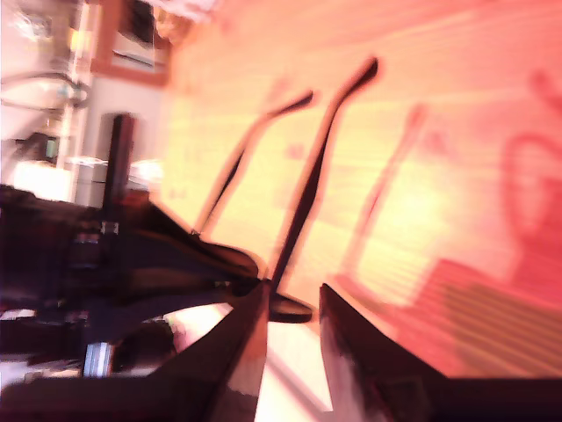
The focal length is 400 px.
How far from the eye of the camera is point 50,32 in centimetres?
192.4

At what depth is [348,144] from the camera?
12.28 inches

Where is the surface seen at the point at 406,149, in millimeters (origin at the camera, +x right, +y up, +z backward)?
(77, 41, -257)

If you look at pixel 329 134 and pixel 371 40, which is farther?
pixel 329 134

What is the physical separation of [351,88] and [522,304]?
0.670ft

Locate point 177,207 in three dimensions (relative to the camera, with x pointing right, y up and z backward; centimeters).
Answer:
(-21.6, 1.2, -78.9)

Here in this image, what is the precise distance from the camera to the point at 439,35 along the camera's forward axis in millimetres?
245

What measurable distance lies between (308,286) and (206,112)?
0.449 metres

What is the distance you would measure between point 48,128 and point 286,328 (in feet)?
7.065

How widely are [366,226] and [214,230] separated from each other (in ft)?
1.092

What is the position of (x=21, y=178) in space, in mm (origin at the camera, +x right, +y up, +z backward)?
(-1326, 176, -1994)

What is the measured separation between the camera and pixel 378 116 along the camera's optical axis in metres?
0.285

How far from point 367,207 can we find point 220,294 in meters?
0.119

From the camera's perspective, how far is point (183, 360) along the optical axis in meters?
0.085

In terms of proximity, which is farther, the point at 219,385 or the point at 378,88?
the point at 378,88

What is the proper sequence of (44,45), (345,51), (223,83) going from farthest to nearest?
(44,45) > (223,83) > (345,51)

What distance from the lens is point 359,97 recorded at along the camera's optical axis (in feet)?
1.007

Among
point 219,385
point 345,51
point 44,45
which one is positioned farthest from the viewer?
point 44,45

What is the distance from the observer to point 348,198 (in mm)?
303

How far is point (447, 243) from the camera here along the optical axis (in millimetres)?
220

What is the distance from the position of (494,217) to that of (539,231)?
23 mm

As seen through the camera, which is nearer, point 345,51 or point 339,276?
point 339,276

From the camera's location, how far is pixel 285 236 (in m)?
0.384
